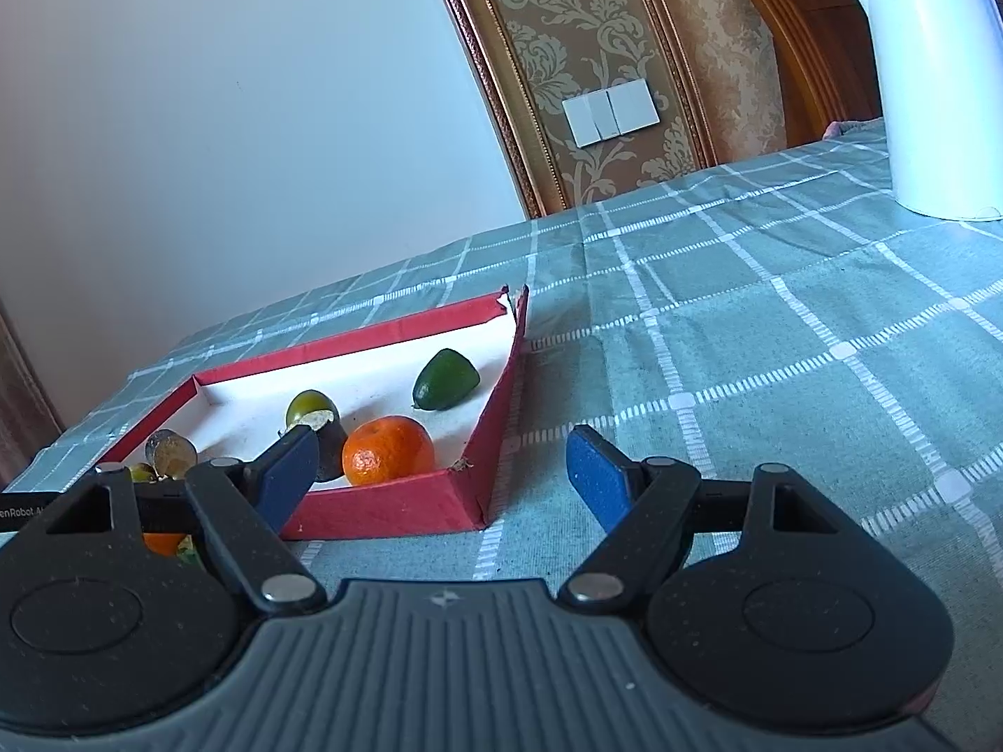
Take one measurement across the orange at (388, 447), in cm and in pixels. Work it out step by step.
True size ≈ 4.4 cm
Edge pixels: (342, 459), (430, 438)
Size in pixels = sqrt((430 - 342)^2 + (459 - 438)^2) = 90 px
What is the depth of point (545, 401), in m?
0.28
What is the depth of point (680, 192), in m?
0.56
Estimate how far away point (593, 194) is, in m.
0.90
